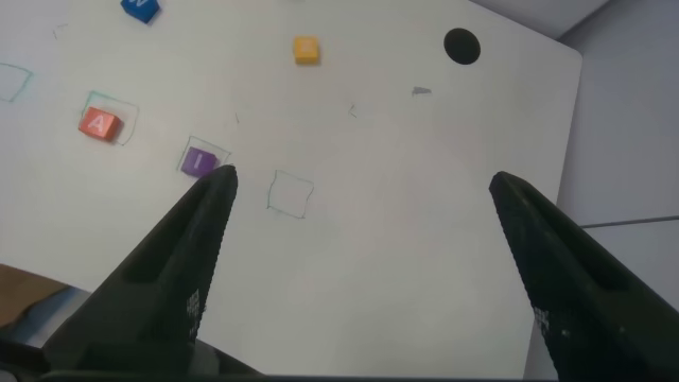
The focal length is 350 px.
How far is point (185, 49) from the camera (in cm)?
42.9
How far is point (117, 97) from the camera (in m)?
0.405
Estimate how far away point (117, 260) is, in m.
0.378
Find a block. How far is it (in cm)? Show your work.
Pixel: (100, 123)
Endpoints: (96, 137), (104, 111)
Span in the image = √((104 − 96)² + (137 − 111)²) = 27 px
Actual span ≈ 3.0 cm
Depth = focal length × actual span / span in the image = 350 × 3.0 / 27 = 38.9 cm
